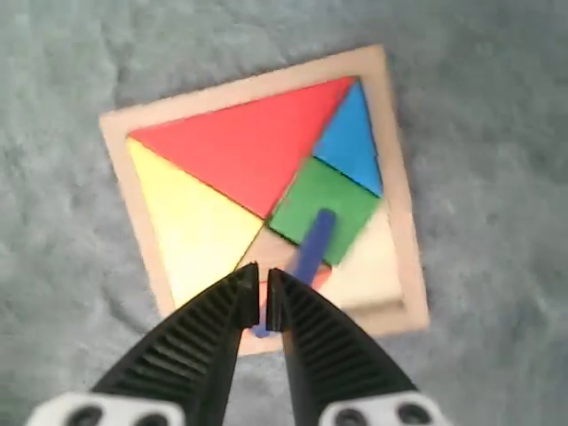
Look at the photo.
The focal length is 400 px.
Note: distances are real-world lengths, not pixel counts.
1. Calculate the distance from the spot at column 449, row 271 to the spot at column 306, row 53. Use a full sentence.
The segment joining the spot at column 449, row 271 and the spot at column 306, row 53 has a length of 4 inches.
2. How far is the spot at column 449, row 271 from me, looking through this camera? Use a full sentence.
Relative to the camera, the spot at column 449, row 271 sits at a depth of 7 inches.
3. Work out which of the spot at column 427, row 384 and the spot at column 306, row 53 is closer to the camera. Use a full sentence.
Looking at the spot at column 427, row 384 and the spot at column 306, row 53, the camera sits closer to the spot at column 306, row 53.
4. Could you estimate how far the spot at column 323, row 208 is from the camera? Use a full sentence.
The distance between the lens and the spot at column 323, row 208 is 7 inches.
5. Find the distance between the spot at column 305, row 145 and the camera. Use a full sentence.
The depth of the spot at column 305, row 145 is 7 inches.
6. Find the depth of the spot at column 110, row 23. Use a full sentence.
In this image, the depth of the spot at column 110, row 23 is roughly 7 inches.
7. Where along the depth axis is the spot at column 60, row 194, counting from the camera? Use a full sentence.
In camera coordinates, the spot at column 60, row 194 has a depth of 8 inches.
